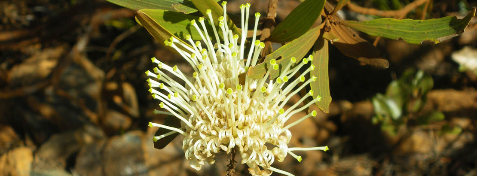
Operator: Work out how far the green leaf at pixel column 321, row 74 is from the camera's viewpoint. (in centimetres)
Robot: 24.0 cm, roughly.
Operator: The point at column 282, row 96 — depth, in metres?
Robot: Roughly 0.235 m from the viewpoint.
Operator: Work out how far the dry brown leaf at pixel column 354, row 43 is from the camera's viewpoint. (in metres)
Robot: Roughly 0.247 m from the viewpoint.
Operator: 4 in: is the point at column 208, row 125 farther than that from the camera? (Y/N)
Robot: Y
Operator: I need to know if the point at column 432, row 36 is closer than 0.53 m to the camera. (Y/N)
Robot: Y
